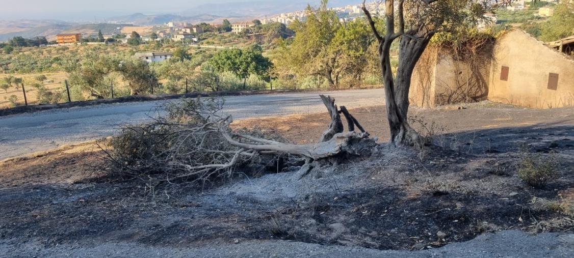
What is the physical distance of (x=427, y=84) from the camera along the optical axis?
55.6ft

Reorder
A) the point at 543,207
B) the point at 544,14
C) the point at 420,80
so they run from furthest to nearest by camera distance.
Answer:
the point at 544,14, the point at 420,80, the point at 543,207

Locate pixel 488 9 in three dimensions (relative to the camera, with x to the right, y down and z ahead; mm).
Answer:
(3582, -2119, 7648)

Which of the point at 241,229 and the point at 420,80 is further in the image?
the point at 420,80

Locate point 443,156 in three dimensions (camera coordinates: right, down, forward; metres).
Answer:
(2.71, 0.48, 7.45)

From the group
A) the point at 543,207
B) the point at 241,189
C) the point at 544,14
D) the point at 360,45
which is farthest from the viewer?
the point at 544,14

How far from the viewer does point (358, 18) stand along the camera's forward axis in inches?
1107

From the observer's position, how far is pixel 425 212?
5402 mm

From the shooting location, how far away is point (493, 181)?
242 inches

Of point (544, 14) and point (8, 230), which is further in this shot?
point (544, 14)

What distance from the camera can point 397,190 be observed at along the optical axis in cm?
633

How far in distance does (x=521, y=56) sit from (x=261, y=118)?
31.8ft

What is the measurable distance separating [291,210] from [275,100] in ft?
51.1

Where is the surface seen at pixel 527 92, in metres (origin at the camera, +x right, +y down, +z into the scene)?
(8.68, -1.31, 15.55)

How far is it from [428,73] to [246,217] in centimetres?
1305

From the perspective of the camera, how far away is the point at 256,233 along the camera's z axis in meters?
4.95

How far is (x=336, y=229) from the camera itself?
5172mm

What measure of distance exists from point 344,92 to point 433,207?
18.9 meters

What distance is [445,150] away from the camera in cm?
772

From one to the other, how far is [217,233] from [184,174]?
10.1ft

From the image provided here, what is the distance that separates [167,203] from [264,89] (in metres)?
18.7

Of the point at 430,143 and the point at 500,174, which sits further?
the point at 430,143

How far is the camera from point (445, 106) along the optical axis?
16625 millimetres
